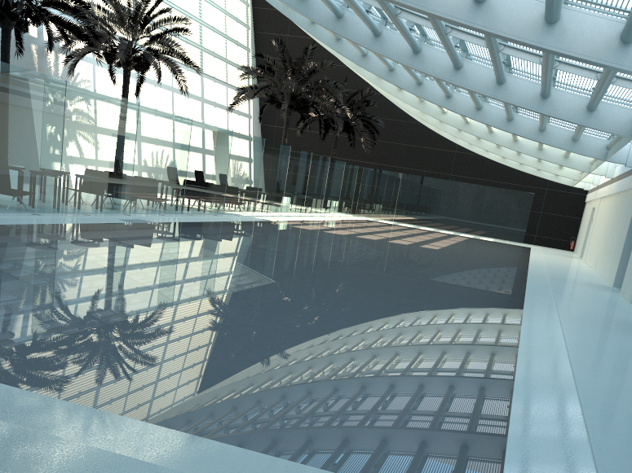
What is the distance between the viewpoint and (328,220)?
3180cm

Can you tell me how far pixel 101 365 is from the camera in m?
5.01

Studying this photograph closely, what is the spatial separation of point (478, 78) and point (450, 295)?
5755 mm

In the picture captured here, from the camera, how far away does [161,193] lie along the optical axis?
767 inches

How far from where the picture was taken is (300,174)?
30423 millimetres

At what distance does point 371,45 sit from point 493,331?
30.2ft

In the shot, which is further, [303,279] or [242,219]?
[242,219]

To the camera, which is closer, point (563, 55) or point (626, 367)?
point (626, 367)

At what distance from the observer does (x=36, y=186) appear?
47.8 ft

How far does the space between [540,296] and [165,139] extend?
10.5m

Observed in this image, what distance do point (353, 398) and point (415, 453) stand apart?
1.04 metres

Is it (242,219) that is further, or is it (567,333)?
(242,219)

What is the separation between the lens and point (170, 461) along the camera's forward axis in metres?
3.47

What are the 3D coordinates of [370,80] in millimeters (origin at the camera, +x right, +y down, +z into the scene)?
(2086, -5866, 29012)

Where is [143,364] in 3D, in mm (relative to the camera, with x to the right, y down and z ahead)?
(-1288, 945, 5222)

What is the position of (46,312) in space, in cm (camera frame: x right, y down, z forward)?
(-245, 68, 640)

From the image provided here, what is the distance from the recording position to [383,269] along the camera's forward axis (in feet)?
48.8

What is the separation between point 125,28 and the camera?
79.8 feet

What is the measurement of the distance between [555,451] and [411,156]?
37361 millimetres

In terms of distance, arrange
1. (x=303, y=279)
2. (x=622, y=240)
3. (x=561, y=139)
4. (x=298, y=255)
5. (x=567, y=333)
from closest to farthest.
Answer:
(x=567, y=333) < (x=303, y=279) < (x=298, y=255) < (x=622, y=240) < (x=561, y=139)

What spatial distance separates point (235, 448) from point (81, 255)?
7050mm

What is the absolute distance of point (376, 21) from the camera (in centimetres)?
1764

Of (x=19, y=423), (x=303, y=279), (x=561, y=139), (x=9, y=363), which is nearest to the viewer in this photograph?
(x=19, y=423)
